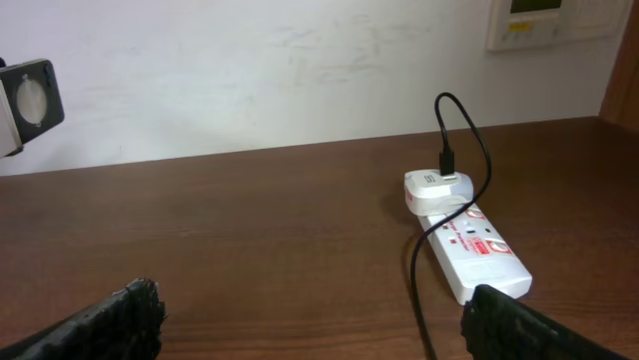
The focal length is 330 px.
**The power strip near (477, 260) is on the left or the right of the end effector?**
right

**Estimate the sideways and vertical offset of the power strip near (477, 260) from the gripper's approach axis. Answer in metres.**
0.144 right, then 0.116 down

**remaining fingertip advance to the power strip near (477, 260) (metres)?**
0.164

